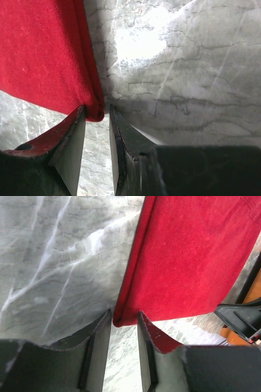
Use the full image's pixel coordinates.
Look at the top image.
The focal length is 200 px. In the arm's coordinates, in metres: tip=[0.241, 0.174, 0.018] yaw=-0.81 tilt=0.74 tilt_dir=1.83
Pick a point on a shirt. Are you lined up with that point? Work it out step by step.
Shirt: at (12, 29)
Going straight down, the gripper lands at: (96, 110)
Offset right in the image ≈ -0.087 m
Offset up in the image ≈ 0.046 m
Image right, in the arm's axes = (cos(yaw), sin(yaw)) = (cos(-0.81), sin(-0.81)) = (0.689, -0.724)
Image up, in the arm's axes = (-sin(yaw), cos(yaw)) = (0.724, 0.689)
Move = offset right × image right + offset up × image up = -0.087 × (0.689, -0.724) + 0.046 × (0.724, 0.689) = (-0.027, 0.095) m
New position = tip + move = (0.241, 0.174) + (-0.027, 0.095) = (0.214, 0.269) m
Length of the move = √((-0.027)² + 0.095²) = 0.099 m
Lined up (within 0.02 m)? 0.099 ≥ 0.02, so no
